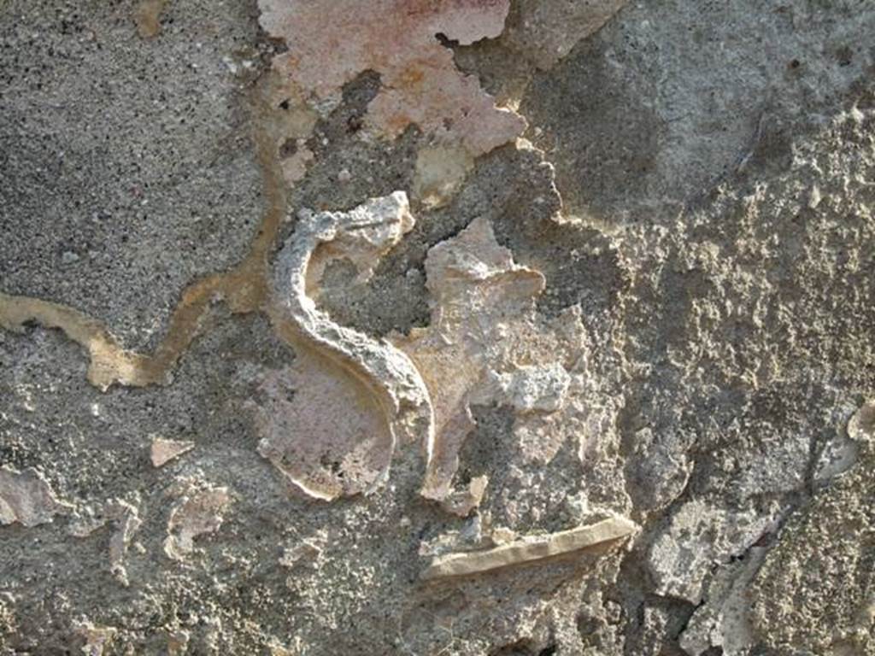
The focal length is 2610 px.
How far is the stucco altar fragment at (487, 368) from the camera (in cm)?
200.2
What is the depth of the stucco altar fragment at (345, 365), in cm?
196.6
